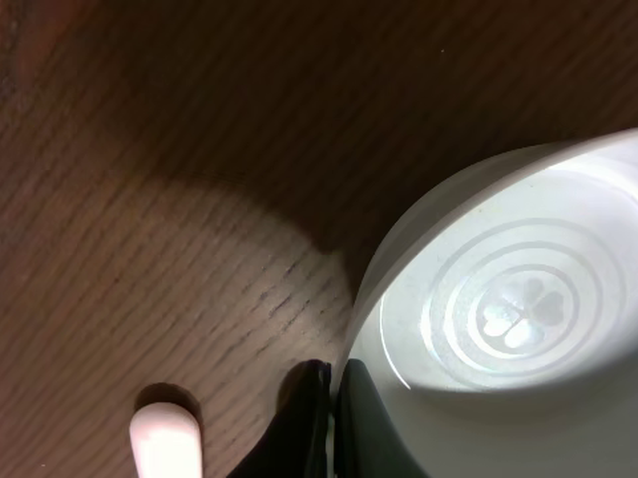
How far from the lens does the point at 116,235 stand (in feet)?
0.390

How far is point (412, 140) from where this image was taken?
4.24 inches

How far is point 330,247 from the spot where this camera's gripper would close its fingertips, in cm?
4.0

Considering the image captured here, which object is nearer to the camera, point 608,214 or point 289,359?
point 608,214

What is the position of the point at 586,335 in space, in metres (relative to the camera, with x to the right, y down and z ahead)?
(0.079, 0.028, 0.125)

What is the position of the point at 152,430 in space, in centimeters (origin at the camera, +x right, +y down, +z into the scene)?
(-5.3, 6.1, 13.8)

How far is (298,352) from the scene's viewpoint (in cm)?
13.3

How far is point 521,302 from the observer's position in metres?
0.120

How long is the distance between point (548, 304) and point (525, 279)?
1.1 centimetres

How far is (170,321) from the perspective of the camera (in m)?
0.129

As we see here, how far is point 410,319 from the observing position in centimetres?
12.2

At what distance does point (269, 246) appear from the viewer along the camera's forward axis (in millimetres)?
119

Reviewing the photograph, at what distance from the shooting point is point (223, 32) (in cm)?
9.9

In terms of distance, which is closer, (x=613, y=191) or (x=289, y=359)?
(x=613, y=191)

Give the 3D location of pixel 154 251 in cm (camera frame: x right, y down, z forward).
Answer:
(-4.5, 0.3, 12.0)

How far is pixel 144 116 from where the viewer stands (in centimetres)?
10.7

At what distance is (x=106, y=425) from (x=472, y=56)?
15.7cm

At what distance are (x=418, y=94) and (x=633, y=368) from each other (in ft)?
0.340

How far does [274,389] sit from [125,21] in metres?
0.110

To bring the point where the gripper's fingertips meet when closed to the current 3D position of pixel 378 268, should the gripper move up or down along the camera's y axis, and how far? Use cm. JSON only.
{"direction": "up", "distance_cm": 2.6}

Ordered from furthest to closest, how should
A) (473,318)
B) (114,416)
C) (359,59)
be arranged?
(114,416)
(473,318)
(359,59)

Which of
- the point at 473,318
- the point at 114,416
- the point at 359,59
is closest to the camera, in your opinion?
the point at 359,59

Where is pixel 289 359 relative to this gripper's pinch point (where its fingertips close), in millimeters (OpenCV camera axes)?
(-11, 3, 39)

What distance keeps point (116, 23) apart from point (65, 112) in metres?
0.025

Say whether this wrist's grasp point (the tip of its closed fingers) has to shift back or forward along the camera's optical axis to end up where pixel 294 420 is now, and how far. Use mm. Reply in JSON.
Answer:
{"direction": "back", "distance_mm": 29}
